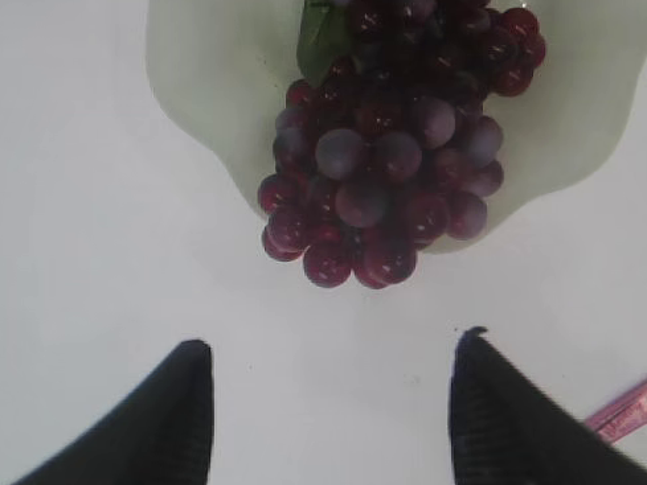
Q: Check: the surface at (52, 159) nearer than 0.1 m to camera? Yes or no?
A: no
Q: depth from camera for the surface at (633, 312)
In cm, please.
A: Roughly 33.3 cm from the viewpoint.
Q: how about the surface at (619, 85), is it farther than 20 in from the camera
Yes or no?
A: no
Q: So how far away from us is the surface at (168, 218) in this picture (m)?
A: 0.333 m, roughly.
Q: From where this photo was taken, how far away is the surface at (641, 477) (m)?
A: Approximately 0.077 m.
